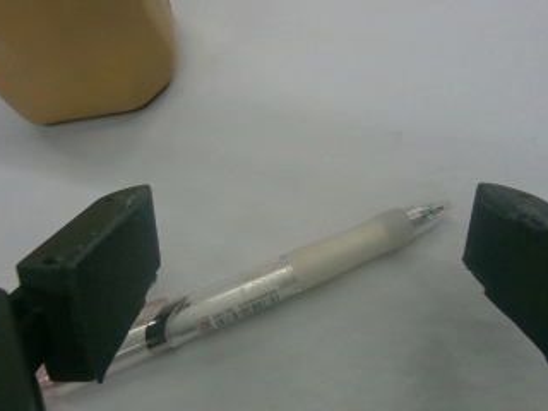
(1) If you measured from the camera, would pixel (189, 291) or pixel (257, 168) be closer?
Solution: Pixel (189, 291).
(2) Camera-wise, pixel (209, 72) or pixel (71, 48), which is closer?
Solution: Pixel (71, 48).
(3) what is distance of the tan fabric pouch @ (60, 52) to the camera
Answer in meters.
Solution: 0.119 m.
